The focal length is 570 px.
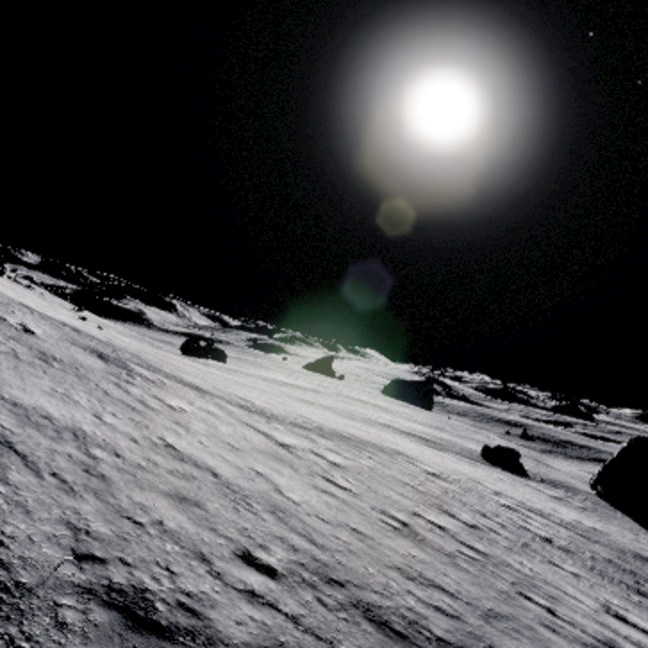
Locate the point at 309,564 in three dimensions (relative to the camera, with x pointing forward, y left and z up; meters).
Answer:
(10.98, 0.16, -4.23)

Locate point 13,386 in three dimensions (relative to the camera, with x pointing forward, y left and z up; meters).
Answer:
(13.85, 6.79, -1.28)

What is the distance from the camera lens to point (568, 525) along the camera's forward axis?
1041 inches

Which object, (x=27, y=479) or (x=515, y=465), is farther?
(x=515, y=465)

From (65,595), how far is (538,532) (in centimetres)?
1843

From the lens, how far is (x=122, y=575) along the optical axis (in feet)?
27.8

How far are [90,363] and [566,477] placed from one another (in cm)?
4455

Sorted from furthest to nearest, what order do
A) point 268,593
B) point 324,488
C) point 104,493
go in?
1. point 324,488
2. point 104,493
3. point 268,593

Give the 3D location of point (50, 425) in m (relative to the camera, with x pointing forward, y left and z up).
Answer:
(12.54, 5.38, -1.94)

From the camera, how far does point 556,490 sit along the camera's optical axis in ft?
126

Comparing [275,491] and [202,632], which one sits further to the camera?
[275,491]

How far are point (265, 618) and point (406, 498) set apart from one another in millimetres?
10425

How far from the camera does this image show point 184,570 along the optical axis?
9.19m

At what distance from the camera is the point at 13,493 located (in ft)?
30.9

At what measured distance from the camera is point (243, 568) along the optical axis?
9.92 meters

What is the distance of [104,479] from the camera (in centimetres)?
1112

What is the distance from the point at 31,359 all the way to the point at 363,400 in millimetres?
51290

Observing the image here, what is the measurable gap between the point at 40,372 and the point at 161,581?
9.13m

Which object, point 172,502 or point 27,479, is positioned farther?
point 172,502

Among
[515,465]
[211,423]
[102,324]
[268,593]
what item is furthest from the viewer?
[102,324]

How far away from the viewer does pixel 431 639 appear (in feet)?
32.9

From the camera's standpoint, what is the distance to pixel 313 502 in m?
14.5

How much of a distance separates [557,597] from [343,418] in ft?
75.3
